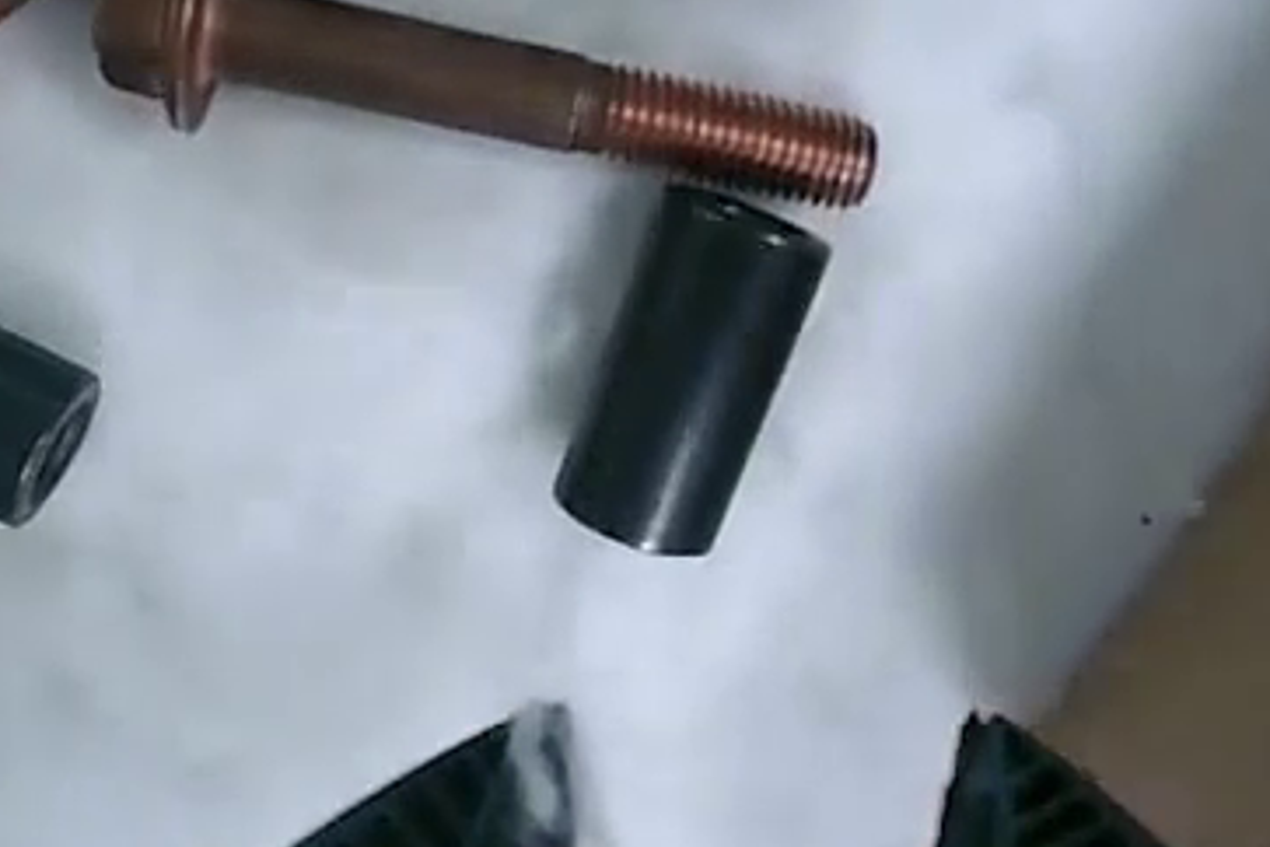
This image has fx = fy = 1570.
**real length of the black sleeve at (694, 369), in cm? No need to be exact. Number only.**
3

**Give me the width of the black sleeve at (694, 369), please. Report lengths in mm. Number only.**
17

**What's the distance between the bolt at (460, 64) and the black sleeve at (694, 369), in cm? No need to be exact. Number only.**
4

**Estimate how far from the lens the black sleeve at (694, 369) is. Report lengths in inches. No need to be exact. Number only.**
6

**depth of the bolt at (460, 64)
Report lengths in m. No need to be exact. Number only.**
0.15

